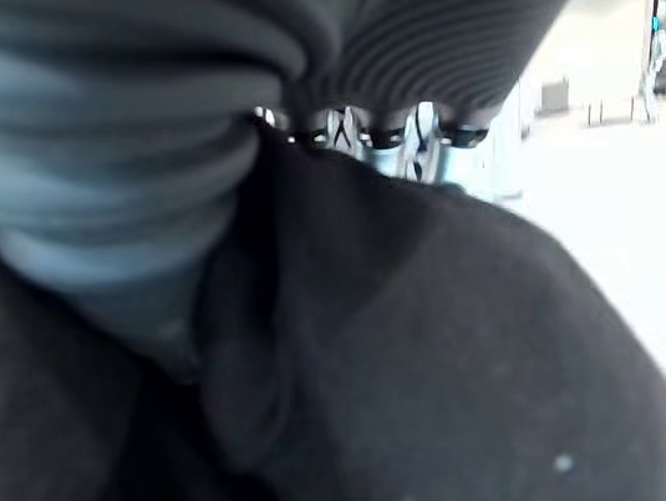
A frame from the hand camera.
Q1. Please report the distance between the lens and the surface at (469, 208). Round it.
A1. Around 7 cm.

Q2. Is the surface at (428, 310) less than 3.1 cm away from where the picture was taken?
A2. No.

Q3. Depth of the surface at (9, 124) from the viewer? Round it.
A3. Around 4 cm.

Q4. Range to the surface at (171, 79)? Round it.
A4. Around 5 cm.

